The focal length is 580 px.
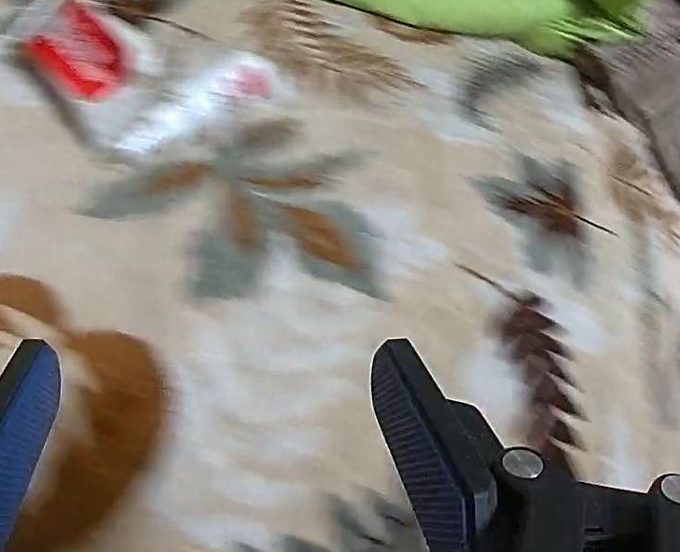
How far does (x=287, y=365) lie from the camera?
0.243 m

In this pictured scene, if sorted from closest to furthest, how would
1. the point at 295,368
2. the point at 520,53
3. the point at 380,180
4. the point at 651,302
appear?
the point at 295,368, the point at 380,180, the point at 651,302, the point at 520,53

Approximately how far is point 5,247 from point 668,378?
420 mm

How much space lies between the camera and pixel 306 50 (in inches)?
16.12

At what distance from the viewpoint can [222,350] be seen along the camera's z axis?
23.2 cm

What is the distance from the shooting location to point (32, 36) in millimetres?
256

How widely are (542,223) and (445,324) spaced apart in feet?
0.532

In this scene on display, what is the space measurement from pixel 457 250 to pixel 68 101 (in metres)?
0.239

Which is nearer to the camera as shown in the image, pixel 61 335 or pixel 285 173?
pixel 61 335

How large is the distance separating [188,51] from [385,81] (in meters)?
0.143

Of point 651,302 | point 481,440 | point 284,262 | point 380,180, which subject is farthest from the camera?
point 651,302

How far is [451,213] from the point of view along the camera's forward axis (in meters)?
0.359

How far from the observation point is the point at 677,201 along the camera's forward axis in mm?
580

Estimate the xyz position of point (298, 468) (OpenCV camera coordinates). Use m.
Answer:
(-0.013, 0.075, 0.214)

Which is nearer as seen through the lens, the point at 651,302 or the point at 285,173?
the point at 285,173

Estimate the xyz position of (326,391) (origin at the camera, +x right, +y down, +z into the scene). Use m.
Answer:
(-0.004, 0.049, 0.243)

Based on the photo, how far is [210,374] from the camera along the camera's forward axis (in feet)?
0.728

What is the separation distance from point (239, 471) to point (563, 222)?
331 millimetres

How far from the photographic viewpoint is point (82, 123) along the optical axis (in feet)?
0.876

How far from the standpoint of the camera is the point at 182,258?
0.251 meters

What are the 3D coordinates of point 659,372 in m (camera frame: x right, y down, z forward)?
(0.230, 0.074, 0.361)

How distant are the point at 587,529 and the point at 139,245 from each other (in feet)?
0.714

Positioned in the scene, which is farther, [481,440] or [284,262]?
[284,262]
